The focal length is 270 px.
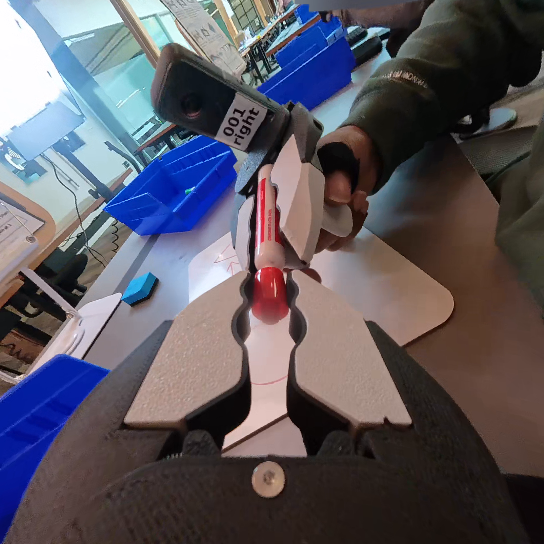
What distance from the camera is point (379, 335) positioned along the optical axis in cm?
8.8

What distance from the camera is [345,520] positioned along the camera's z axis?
4.2 centimetres

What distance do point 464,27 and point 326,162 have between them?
227 mm

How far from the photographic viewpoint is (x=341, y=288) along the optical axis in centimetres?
24.9

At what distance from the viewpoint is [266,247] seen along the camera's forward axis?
14.6cm

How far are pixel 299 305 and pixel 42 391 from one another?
0.256 meters

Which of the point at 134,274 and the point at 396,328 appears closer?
the point at 396,328

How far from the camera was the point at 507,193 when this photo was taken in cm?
22.4

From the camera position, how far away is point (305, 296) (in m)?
0.107

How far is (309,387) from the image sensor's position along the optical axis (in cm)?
6.9

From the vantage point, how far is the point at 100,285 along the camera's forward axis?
637 mm

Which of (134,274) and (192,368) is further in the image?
(134,274)

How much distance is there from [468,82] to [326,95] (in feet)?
1.615

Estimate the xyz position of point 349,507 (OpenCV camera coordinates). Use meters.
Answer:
(0.013, 0.040, 0.043)

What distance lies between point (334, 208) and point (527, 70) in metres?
0.301

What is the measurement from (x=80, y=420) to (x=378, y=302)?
0.673ft

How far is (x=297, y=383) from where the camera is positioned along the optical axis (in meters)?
0.070

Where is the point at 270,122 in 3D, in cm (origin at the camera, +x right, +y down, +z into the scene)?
(0.0, -11.5, 22.2)

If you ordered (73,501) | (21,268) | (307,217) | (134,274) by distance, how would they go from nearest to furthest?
(73,501)
(307,217)
(21,268)
(134,274)

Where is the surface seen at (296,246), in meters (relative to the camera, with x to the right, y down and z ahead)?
(0.013, -0.012, 0.138)

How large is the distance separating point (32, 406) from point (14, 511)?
0.155m

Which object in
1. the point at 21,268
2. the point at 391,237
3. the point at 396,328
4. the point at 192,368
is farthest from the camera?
the point at 21,268

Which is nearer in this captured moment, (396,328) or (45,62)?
(396,328)
